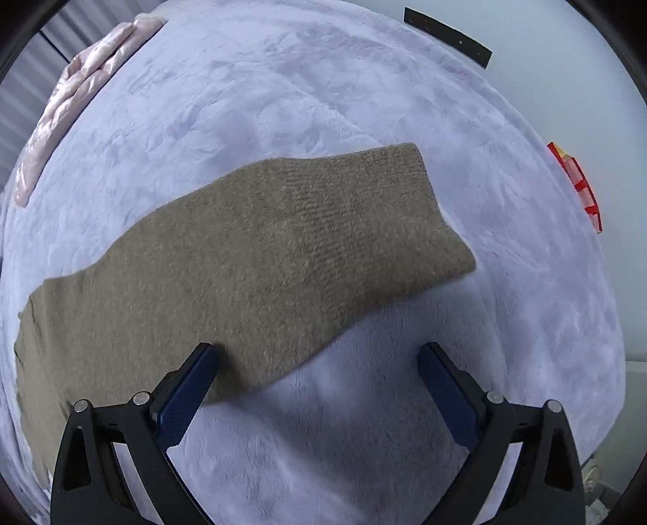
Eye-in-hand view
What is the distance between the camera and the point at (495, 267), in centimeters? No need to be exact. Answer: Around 12 centimeters.
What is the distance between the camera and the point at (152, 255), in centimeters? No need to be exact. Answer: Around 14 centimeters.
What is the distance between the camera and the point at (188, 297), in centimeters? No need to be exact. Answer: Around 13 centimeters.
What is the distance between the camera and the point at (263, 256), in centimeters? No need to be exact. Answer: Around 12 centimeters.
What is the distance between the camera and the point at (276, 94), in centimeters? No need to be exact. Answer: Around 14 centimeters.
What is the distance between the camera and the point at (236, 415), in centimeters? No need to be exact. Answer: Around 12 centimeters.
